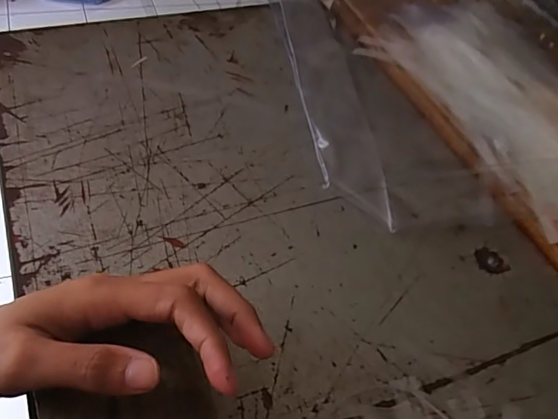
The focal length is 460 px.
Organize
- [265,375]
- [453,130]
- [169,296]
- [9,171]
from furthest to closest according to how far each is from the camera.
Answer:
[453,130]
[9,171]
[265,375]
[169,296]

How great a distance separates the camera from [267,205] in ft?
1.095

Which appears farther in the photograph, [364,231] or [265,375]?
[364,231]

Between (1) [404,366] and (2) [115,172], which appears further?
(2) [115,172]

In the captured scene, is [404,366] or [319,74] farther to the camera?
[319,74]

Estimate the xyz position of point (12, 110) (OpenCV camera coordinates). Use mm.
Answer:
(-209, -77, 332)

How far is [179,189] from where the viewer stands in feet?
1.064

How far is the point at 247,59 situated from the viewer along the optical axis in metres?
0.437

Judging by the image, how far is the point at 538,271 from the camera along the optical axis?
1.149 ft

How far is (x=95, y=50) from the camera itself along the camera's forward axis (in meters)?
0.394

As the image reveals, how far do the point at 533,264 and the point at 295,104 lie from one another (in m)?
0.213

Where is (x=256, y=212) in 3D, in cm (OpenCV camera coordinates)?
(-1.7, 0.2, 32.7)

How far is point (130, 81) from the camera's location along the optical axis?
0.381 meters

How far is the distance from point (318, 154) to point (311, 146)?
16 millimetres

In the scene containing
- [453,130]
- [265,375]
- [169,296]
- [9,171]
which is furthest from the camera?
[453,130]

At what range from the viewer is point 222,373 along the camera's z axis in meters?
0.169

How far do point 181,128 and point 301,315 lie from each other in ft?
0.571

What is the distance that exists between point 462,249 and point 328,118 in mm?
142

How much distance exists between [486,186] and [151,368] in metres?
0.294

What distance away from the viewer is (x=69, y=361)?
162 mm

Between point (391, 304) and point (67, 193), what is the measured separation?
0.746ft

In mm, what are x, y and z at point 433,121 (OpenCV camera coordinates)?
(126, -75, 410)

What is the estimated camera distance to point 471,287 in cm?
33.4
